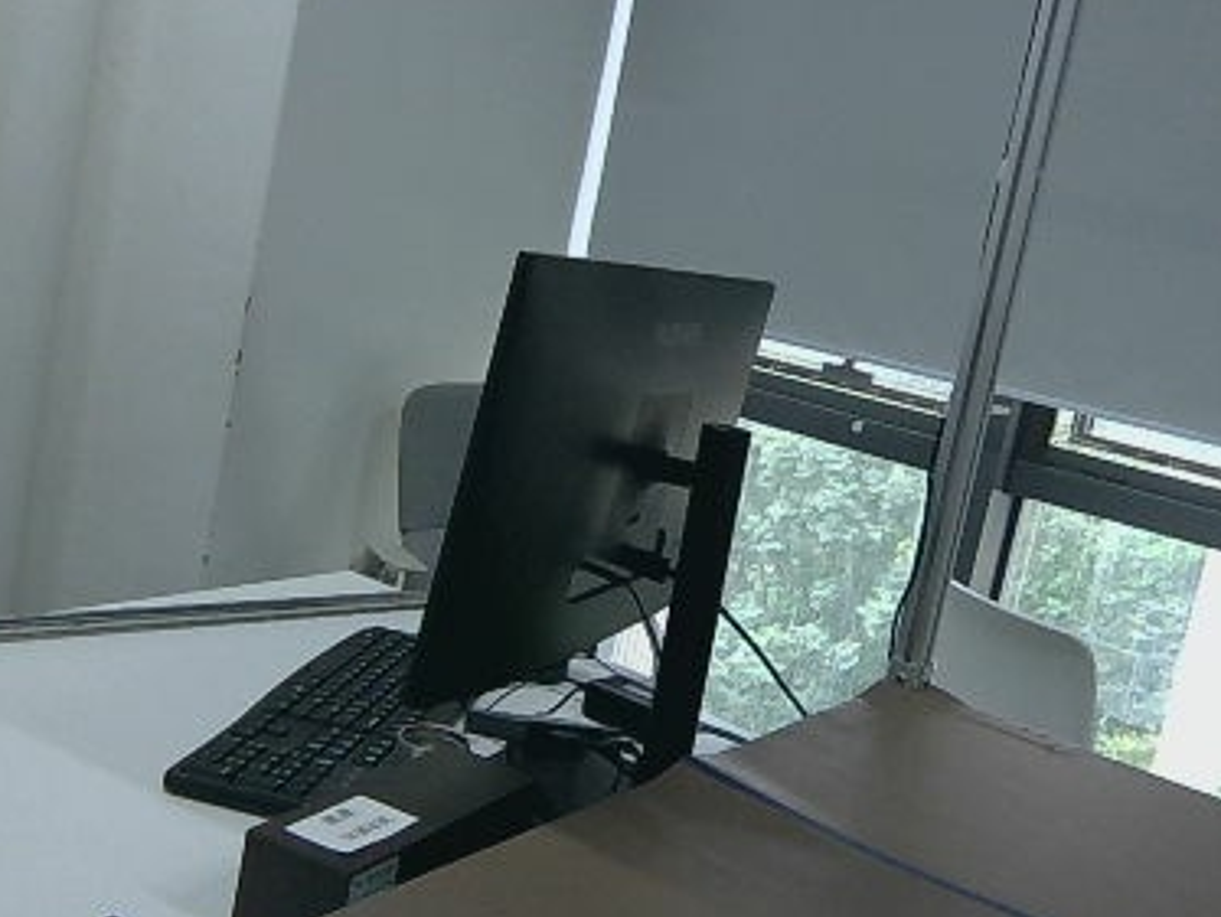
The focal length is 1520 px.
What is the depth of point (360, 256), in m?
2.458
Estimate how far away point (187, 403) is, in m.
2.316
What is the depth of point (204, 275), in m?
2.298
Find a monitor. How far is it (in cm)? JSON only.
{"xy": [618, 376], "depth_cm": 114.9}
